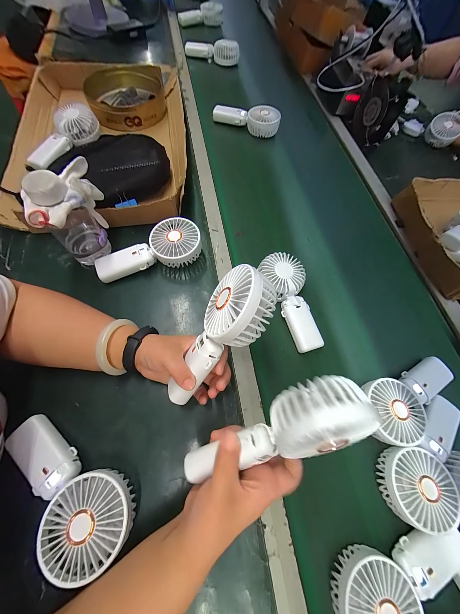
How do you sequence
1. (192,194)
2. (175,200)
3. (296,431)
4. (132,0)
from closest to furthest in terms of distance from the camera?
(296,431)
(175,200)
(192,194)
(132,0)

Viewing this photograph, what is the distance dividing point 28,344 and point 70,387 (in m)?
0.078

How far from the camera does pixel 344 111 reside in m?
0.686

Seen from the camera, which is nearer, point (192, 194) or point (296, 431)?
point (296, 431)

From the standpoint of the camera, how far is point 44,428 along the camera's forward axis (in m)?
0.276

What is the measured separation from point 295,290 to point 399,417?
235 millimetres

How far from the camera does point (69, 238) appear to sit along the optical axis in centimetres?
35.9

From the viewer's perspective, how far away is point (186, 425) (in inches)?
12.56

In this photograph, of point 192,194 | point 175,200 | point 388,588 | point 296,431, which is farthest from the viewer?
point 192,194

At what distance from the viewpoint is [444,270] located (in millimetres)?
442

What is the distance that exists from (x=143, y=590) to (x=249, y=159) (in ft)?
2.951

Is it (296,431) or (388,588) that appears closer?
(296,431)

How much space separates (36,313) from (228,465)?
292 mm

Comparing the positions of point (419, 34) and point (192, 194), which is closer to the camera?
point (192, 194)

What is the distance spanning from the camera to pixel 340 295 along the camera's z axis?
0.980m

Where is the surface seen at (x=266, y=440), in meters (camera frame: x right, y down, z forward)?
(0.033, 0.122, 0.201)

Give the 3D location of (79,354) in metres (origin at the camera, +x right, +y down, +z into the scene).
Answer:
(-0.201, 0.063, 0.295)

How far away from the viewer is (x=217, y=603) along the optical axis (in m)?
0.240

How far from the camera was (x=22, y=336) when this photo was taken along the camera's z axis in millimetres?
274

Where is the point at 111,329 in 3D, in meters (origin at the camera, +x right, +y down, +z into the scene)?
(-0.159, 0.030, 0.294)

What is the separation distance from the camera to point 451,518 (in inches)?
10.56

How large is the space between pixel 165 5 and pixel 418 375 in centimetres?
127.7

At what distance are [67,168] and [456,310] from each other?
28.10 inches
